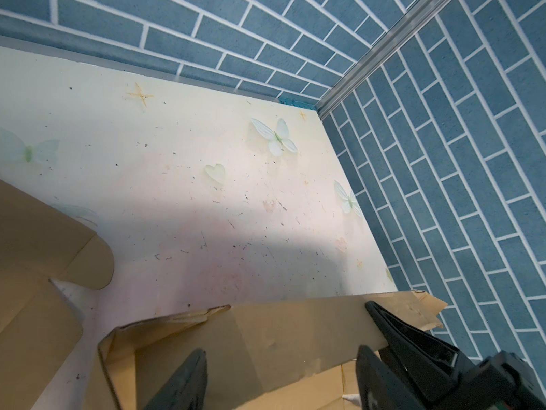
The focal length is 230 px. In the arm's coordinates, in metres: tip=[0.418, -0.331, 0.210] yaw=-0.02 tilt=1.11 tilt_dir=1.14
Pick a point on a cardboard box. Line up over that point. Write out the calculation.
Cardboard box: pixel (280, 349)
Where the gripper would land: (240, 358)
Offset right in the picture ≈ 0.026 m
Offset up in the picture ≈ 0.005 m
Picture right, in the arm's axes = (cos(yaw), sin(yaw)) = (cos(-0.02), sin(-0.02)) = (1.000, -0.020)
Picture up, in the arm's axes = (-sin(yaw), cos(yaw)) = (0.020, 1.000)
Move = offset right × picture right + offset up × picture up = 0.026 × (1.000, -0.020) + 0.005 × (0.020, 1.000) = (0.026, 0.004) m
Target = tip + move = (0.418, -0.331) + (0.026, 0.004) = (0.444, -0.327) m
Distance to move = √(0.026² + 0.004²) = 0.026 m
Lined up before the move (within 0.02 m)? 0.026 ≥ 0.02, so no
